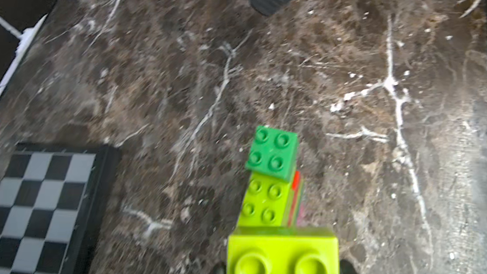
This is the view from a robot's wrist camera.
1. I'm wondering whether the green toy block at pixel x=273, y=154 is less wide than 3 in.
yes
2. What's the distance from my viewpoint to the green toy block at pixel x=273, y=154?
Around 21.0 cm.
